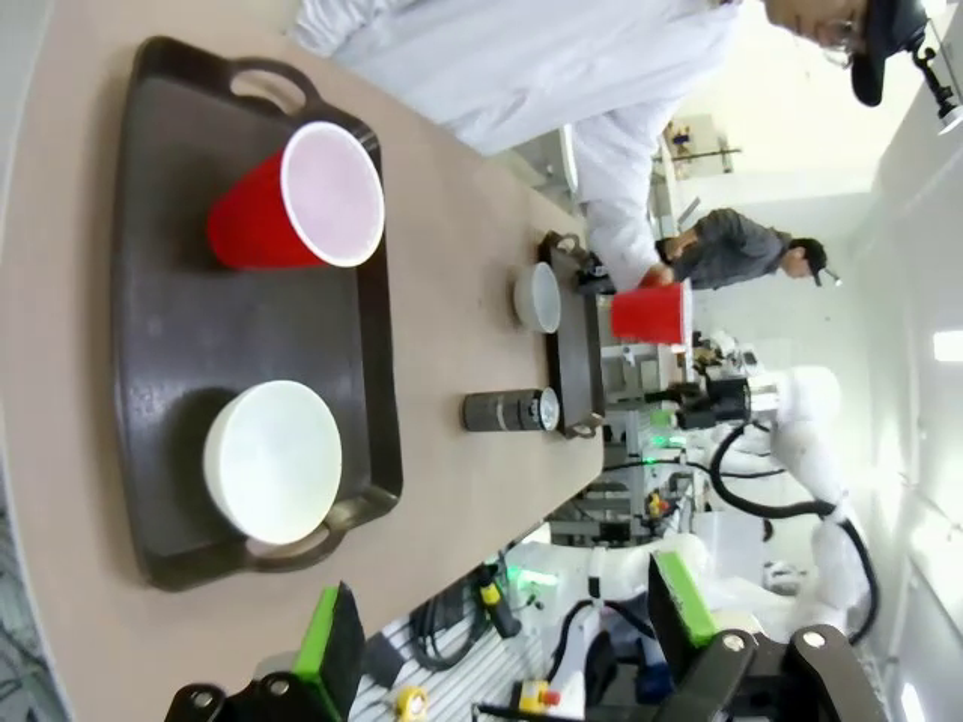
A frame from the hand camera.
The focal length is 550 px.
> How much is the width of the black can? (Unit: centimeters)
Around 4.9 cm across.
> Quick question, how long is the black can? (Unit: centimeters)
Approximately 12.4 cm.
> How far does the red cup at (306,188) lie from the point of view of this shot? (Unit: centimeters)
The depth is 37.9 cm.
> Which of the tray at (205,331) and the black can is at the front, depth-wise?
The tray, by the look of it.
